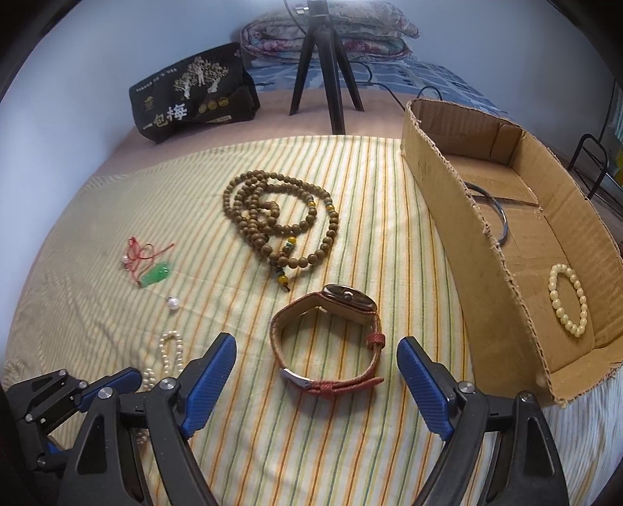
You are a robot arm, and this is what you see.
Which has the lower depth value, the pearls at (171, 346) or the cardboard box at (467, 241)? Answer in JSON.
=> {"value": "cardboard box"}
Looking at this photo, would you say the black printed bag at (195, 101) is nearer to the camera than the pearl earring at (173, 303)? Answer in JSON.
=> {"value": false}
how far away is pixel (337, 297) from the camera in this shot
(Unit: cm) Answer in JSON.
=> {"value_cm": 12.2}
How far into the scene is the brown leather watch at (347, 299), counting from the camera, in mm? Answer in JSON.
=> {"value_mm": 120}
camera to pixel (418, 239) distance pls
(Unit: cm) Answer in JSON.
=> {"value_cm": 16.0}
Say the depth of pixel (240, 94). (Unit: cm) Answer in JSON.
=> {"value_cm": 28.7}
